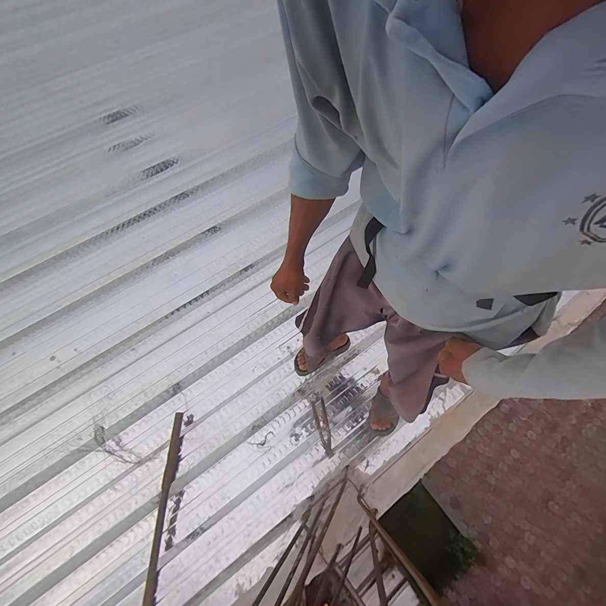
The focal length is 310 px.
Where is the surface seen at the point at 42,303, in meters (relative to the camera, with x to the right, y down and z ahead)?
(-1.420, 0.004, 1.675)

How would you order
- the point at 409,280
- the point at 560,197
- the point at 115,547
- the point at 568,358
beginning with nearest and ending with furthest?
the point at 560,197 → the point at 568,358 → the point at 409,280 → the point at 115,547

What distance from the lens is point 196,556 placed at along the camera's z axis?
111.1 cm

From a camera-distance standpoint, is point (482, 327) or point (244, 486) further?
point (244, 486)

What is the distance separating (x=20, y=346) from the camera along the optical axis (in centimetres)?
160.4

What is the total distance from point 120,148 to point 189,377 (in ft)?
5.94

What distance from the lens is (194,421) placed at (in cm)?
133.1

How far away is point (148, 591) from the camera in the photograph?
3.550ft

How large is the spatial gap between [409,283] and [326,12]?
35.4 centimetres

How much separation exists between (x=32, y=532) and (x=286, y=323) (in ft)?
4.33

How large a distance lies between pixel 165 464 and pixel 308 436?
0.57 meters

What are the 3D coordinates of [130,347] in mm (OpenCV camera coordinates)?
(-856, 222, 1527)

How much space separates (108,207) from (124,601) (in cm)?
194.1

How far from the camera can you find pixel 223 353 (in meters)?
1.41

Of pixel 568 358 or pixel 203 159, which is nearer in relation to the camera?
pixel 568 358

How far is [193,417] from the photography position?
4.420ft

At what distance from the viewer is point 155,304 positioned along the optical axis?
1.56m

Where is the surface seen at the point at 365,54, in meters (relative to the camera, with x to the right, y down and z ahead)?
(0.045, -0.179, 0.221)

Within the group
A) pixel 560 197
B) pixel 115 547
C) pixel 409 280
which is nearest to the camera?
pixel 560 197

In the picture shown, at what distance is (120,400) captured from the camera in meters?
1.37

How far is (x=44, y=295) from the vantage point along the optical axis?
5.583 feet

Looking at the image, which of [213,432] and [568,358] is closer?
[568,358]

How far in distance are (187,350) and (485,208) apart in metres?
1.41
